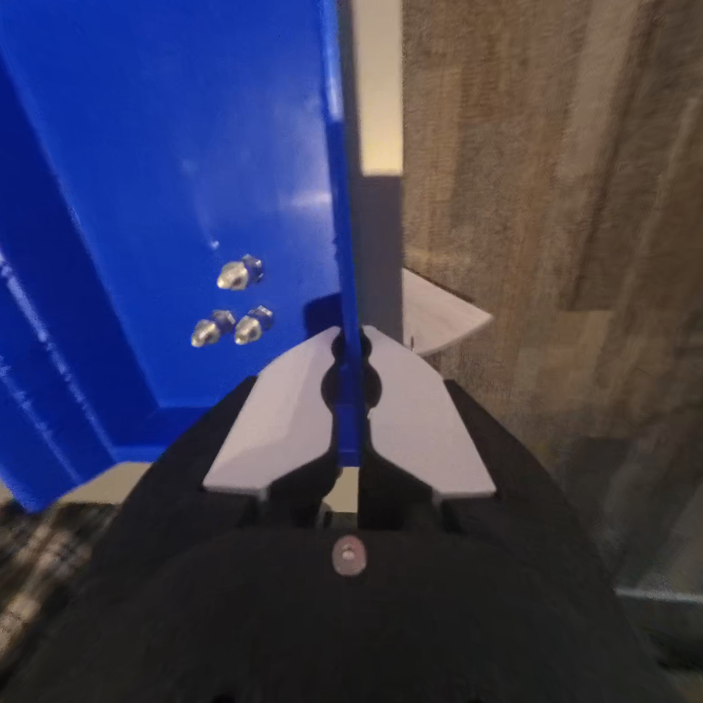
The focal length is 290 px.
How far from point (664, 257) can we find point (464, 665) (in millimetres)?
1194

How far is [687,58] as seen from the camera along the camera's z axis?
64.6 centimetres

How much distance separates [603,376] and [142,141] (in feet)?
4.219

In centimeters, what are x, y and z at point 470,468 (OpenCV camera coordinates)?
(2.7, 2.7, 6.8)

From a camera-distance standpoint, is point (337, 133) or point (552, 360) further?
point (552, 360)

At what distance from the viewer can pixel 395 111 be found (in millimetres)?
157

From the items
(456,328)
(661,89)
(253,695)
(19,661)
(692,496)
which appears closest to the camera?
(253,695)

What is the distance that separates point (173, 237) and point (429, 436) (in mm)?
207

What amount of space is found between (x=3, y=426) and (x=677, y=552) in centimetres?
216.2

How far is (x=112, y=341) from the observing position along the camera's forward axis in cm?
22.2

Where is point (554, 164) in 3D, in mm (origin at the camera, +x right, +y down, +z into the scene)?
(521, -480, 758)

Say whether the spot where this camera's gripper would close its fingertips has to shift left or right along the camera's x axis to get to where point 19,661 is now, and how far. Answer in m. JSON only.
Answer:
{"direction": "left", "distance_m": 0.361}

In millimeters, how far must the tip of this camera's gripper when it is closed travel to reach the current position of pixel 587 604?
115

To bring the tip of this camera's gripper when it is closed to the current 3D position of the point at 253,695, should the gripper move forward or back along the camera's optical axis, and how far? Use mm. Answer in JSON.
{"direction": "back", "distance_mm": 107}

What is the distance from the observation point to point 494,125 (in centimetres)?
73.9

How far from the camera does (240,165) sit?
173 mm

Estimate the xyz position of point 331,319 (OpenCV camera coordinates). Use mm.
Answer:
(-14, -22, 204)

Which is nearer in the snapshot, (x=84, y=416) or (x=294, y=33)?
(x=294, y=33)

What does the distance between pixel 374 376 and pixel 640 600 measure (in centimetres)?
234.8

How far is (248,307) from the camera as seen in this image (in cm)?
21.0

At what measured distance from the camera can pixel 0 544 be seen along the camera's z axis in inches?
14.93

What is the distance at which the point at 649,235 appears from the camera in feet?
2.620

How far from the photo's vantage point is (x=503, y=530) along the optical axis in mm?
57

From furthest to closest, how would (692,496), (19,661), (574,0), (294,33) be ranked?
(692,496) → (574,0) → (19,661) → (294,33)

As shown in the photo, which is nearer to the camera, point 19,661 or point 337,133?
point 337,133

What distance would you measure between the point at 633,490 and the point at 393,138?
1.652 meters

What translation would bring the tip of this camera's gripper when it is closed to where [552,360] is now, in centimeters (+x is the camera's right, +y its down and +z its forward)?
(67.3, 4.1, 84.5)
